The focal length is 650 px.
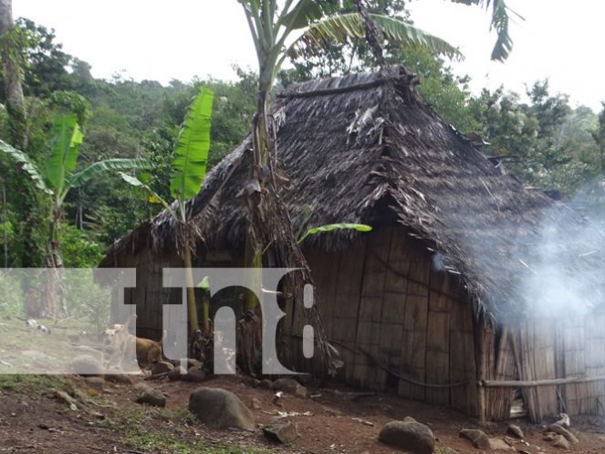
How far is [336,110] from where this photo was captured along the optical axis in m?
10.1

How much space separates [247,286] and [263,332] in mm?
631

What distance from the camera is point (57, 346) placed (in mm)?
7756

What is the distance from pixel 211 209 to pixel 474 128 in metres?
11.0

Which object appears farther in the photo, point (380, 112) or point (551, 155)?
point (551, 155)

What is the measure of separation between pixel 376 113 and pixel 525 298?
138 inches

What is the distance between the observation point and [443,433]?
6276mm

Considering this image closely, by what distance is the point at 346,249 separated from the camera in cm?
790

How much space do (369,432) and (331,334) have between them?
2.32 m

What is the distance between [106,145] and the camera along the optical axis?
2080 centimetres

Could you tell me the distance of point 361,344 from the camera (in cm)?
773

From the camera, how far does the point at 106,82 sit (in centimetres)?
3241

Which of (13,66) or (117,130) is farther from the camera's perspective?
(117,130)

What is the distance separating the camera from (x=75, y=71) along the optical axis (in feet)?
117

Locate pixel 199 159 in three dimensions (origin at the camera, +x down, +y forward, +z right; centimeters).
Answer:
(-75, 724, -114)

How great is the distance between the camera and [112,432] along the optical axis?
4.68m

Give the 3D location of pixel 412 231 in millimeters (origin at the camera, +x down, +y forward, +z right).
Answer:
(49, 7023, 1189)

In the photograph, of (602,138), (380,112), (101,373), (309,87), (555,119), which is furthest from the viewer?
(555,119)

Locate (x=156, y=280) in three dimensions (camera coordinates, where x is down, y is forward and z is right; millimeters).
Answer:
(859, 10408, -2329)

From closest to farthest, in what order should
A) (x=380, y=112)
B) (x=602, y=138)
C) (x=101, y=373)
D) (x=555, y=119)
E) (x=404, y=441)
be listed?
(x=404, y=441)
(x=101, y=373)
(x=380, y=112)
(x=602, y=138)
(x=555, y=119)

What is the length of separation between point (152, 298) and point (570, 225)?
258 inches

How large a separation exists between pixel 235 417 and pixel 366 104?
5.73 metres

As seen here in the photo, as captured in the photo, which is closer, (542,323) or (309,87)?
(542,323)
